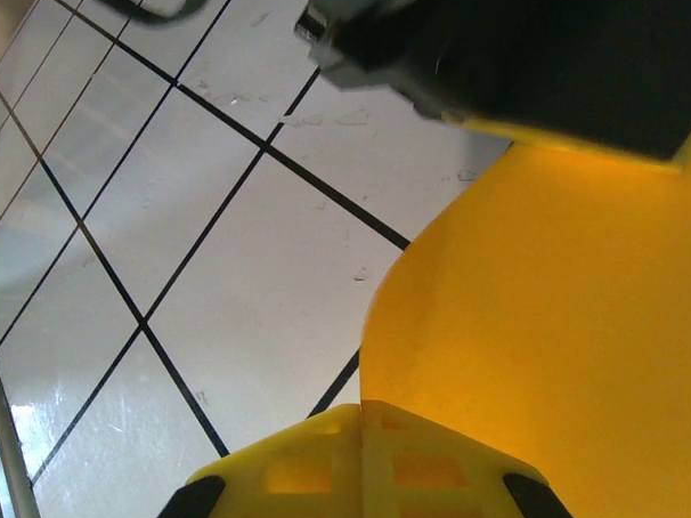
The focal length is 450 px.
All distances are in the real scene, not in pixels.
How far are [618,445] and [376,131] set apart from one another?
0.415ft

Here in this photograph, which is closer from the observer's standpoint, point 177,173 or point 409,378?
point 409,378

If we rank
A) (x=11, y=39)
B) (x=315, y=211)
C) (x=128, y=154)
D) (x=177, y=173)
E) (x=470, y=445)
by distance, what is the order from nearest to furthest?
(x=470, y=445) < (x=315, y=211) < (x=177, y=173) < (x=128, y=154) < (x=11, y=39)

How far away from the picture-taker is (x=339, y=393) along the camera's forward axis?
0.148 metres

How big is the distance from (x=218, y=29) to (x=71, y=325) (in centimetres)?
18.2

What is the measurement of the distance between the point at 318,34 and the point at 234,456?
0.277 ft

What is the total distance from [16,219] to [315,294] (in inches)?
10.69

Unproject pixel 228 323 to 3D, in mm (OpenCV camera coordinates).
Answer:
(-47, 26, 183)

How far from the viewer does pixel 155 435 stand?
18.6 cm

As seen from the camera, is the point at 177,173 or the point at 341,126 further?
the point at 177,173

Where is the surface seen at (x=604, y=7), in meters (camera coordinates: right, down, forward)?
(0.042, -0.041, 0.072)

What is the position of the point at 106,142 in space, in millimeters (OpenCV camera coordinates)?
(-150, -73, 282)

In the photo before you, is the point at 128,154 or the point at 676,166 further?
the point at 128,154

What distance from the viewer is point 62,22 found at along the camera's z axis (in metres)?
0.386

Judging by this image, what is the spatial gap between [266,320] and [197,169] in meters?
0.095

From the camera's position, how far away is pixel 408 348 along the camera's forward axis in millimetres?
139

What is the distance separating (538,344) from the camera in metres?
0.119

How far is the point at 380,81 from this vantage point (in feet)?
0.292

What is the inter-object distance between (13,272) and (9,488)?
137mm

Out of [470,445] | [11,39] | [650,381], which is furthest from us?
[11,39]

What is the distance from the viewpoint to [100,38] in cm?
33.4

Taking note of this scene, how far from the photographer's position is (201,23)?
0.870ft

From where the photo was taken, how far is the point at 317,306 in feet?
0.535
